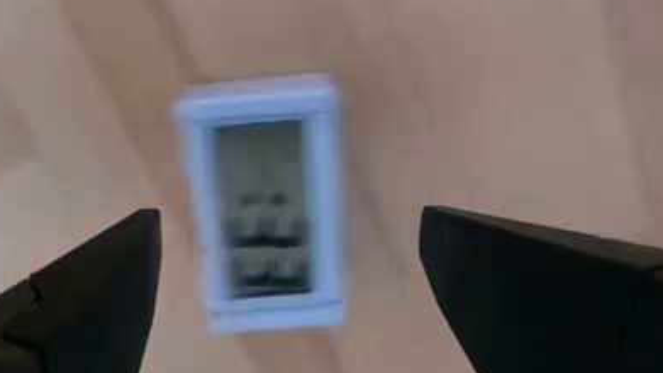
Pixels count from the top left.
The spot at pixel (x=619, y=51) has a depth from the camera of 14.4 centimetres.
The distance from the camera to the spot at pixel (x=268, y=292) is 14.1 centimetres.
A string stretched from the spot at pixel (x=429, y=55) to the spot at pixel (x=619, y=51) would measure 4.7 centimetres.
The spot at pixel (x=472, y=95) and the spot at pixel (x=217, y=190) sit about 6.7 centimetres from each other.
